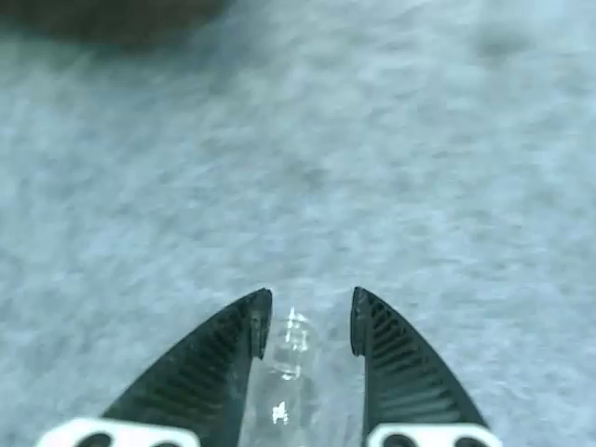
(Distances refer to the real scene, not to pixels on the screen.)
Euclidean distance the spot at <578, 237> to the spot at <106, 248>: 0.157m
the spot at <307, 326> range from camera: 0.146m
the spot at <580, 24> camera distance: 0.125m
